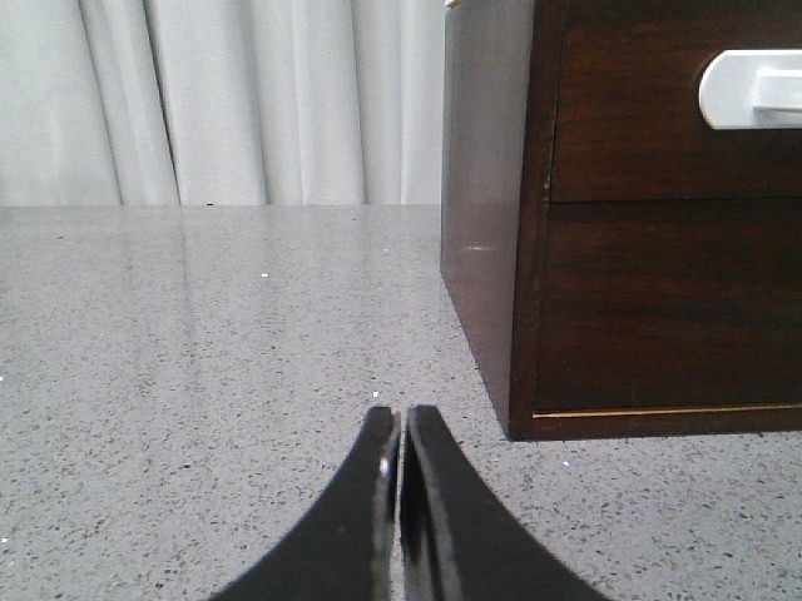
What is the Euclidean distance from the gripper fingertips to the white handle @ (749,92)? Approximately 8.3 in
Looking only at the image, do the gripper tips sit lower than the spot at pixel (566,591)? No
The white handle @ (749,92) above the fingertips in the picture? Yes
